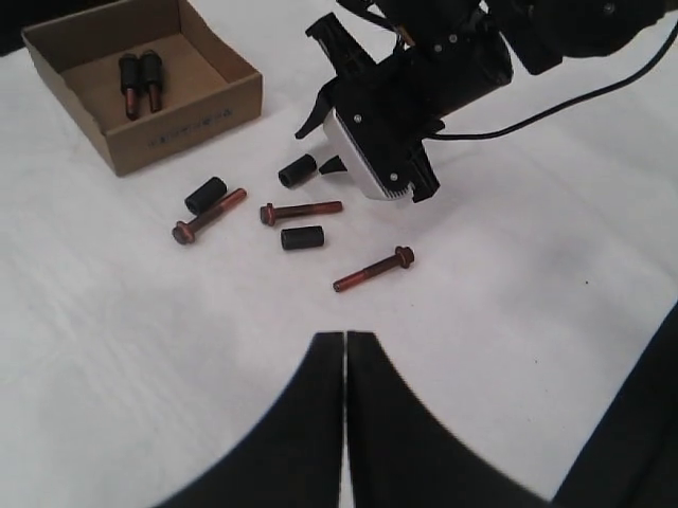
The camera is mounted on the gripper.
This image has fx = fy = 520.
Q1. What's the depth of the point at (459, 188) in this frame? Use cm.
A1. ~49.9 centimeters.

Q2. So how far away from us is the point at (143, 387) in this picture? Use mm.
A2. ~357 millimeters.

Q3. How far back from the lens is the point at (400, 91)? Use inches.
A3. ~13.6 inches.

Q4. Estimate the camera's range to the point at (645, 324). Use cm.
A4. ~44.4 centimeters.

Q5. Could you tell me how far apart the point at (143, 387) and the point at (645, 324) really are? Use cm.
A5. ~40.0 centimeters.

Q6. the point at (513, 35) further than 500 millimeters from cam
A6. No.

